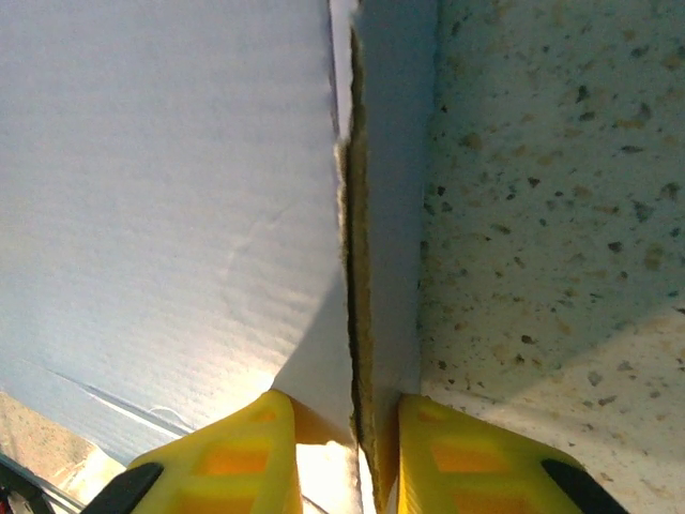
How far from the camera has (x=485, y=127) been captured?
0.075 meters

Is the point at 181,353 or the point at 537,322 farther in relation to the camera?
the point at 181,353

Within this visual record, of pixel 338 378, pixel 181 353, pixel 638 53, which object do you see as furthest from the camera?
pixel 181 353

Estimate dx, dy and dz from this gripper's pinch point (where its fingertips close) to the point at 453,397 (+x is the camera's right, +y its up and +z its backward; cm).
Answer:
(2.5, 0.1, -0.9)

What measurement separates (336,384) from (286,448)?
0.057ft

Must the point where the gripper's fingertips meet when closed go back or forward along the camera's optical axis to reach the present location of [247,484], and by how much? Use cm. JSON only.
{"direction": "back", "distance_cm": 3.3}

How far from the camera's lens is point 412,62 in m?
0.068

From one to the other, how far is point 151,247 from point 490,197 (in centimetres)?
7.2

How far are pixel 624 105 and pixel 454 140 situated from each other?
1.06 inches

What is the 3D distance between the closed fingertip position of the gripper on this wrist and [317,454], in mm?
15

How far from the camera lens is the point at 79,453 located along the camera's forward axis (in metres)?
0.266

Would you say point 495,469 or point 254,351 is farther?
point 254,351

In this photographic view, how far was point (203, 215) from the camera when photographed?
79 mm

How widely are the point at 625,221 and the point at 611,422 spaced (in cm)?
4.3

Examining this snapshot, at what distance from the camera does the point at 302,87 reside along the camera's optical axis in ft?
0.190

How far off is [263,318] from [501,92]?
60 mm

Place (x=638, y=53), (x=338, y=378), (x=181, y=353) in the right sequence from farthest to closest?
(x=181, y=353), (x=338, y=378), (x=638, y=53)

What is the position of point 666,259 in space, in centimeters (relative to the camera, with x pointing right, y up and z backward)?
(5.4, 0.0, -6.9)

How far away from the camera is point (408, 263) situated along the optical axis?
8.5cm

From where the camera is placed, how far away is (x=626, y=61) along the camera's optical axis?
0.062 meters

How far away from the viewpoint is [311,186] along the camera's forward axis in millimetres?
64

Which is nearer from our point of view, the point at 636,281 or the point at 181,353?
the point at 636,281

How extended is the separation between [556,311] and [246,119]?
6.7 centimetres

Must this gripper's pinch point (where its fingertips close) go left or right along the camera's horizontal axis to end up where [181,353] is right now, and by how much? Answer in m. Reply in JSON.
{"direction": "left", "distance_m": 0.044}

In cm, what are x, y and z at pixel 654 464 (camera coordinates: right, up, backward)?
(6.2, -4.1, -8.3)

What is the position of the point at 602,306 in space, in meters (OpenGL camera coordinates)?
(0.048, -0.008, -0.077)

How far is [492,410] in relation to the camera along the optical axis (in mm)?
98
